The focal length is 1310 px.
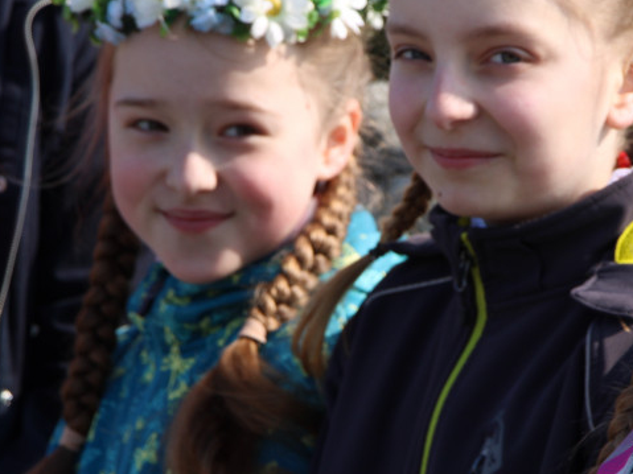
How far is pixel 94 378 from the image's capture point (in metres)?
2.84

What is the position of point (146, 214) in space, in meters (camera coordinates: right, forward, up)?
(-0.35, 2.72, 0.05)

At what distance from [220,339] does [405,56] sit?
77 cm

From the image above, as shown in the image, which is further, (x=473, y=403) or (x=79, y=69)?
(x=79, y=69)

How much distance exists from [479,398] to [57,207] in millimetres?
1322

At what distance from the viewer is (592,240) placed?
6.89 ft

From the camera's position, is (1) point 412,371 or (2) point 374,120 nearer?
(1) point 412,371

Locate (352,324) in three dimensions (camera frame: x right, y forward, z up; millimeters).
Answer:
(68, 2463, -164)

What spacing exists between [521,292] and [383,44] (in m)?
1.13

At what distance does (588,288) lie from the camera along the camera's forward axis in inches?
78.4

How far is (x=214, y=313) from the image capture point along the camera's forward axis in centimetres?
272

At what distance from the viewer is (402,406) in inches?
90.3

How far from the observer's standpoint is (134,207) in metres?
2.72

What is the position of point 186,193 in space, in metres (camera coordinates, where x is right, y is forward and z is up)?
(-0.25, 2.61, 0.09)

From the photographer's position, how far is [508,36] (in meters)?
2.11

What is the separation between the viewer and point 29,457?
117 inches

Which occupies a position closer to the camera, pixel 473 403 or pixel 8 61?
pixel 473 403

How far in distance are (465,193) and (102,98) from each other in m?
1.08

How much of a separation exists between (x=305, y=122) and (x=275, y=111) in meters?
0.08

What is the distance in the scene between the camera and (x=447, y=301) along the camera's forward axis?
2.35 metres

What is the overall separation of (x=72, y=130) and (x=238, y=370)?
83 cm
